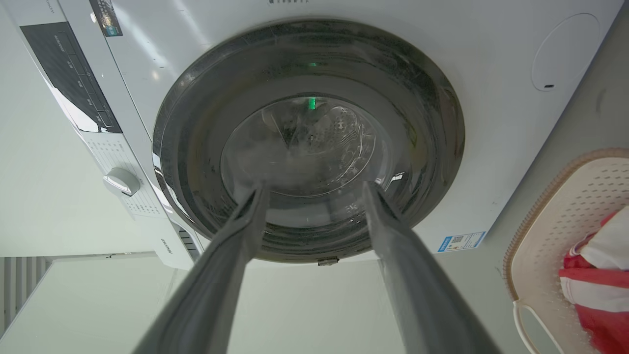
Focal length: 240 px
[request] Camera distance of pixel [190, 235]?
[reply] 546mm
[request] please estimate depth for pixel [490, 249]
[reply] 641mm
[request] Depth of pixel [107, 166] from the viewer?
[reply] 448mm
